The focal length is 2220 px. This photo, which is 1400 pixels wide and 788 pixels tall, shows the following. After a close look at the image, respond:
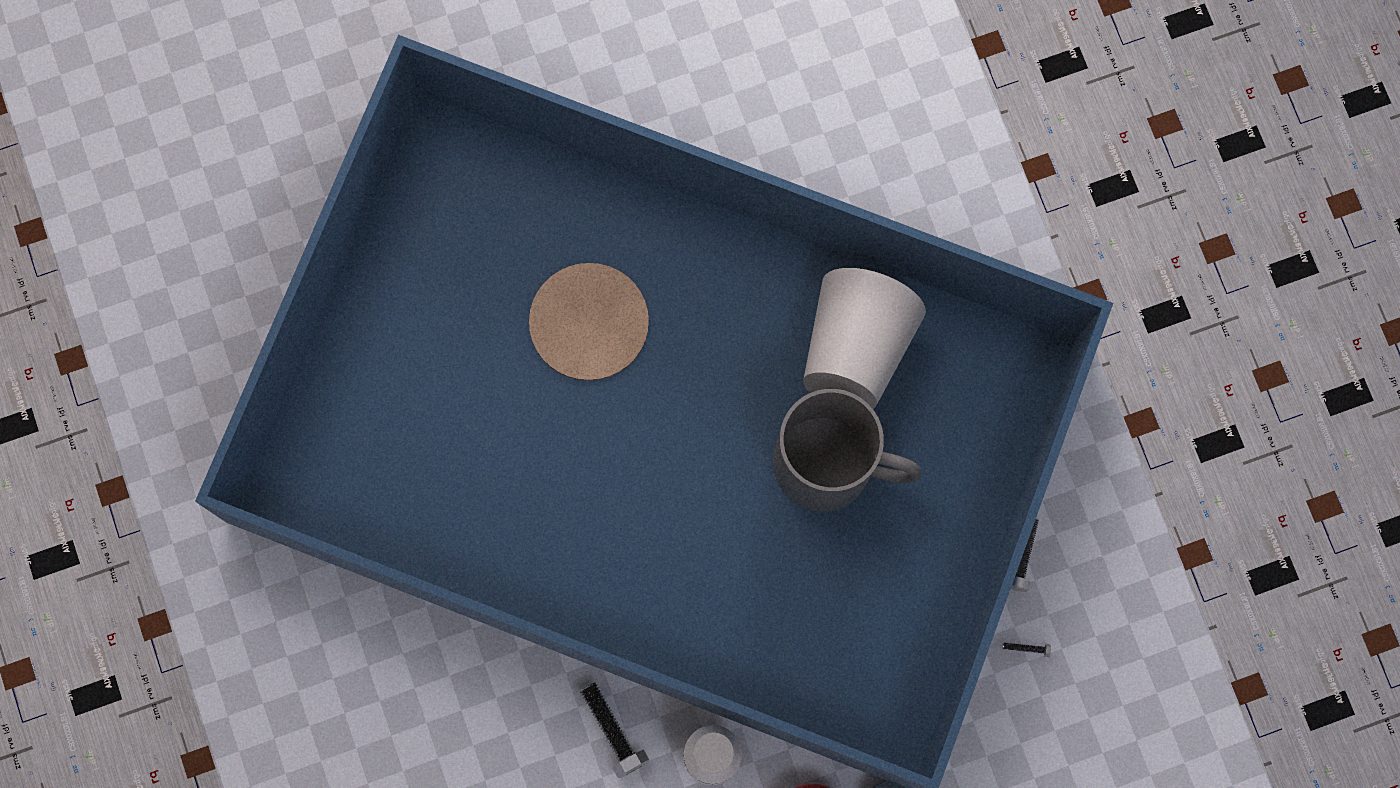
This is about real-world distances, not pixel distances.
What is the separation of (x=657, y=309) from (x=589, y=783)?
390mm

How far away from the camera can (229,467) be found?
1716 millimetres

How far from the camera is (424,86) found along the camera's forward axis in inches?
72.52

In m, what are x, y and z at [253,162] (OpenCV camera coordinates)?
(-0.374, -0.194, 1.858)

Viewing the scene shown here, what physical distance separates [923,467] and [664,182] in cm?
31.9

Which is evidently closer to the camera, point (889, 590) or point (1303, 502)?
point (889, 590)

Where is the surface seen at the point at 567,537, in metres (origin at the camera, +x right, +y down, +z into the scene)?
(-0.107, 0.116, 1.798)

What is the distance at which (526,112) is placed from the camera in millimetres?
1802

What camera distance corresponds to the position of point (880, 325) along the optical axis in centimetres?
174.7

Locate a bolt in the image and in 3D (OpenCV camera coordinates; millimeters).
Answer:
(1028,648), at (264, 204, 1782)

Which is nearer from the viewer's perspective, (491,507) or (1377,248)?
(491,507)

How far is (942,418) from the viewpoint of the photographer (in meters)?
1.82

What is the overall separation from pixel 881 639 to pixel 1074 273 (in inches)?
37.12

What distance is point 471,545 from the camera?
5.892 feet

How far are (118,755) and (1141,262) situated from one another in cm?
130.8

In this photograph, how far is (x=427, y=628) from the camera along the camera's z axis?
5.859 feet

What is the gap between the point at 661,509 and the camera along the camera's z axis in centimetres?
180.3
